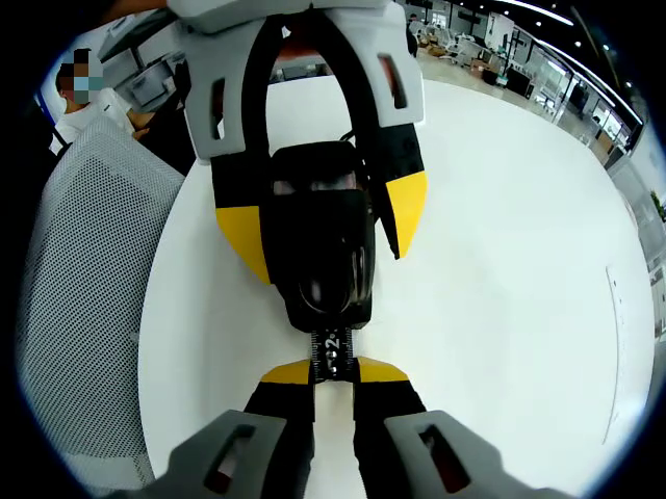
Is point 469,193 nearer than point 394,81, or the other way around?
point 394,81

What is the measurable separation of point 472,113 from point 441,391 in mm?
384

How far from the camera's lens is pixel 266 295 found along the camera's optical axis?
0.143 m

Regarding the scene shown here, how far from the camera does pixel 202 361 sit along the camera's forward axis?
12.4 cm

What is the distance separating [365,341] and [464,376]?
0.240 ft

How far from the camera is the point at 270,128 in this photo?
23.7 cm

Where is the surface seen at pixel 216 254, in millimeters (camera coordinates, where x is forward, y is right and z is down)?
(160, -96, -2)

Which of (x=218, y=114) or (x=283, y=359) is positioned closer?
(x=218, y=114)

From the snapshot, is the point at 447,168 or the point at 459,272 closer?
the point at 459,272

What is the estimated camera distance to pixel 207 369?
0.397 ft

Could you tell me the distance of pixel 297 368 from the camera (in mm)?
92

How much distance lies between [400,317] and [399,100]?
121mm

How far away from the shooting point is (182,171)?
0.225 metres

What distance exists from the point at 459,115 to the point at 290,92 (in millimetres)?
276

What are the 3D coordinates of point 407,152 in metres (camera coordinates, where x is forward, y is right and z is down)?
(0.081, 0.030, -0.044)

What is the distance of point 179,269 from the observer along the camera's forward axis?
156mm

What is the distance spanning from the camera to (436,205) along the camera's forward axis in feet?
0.554
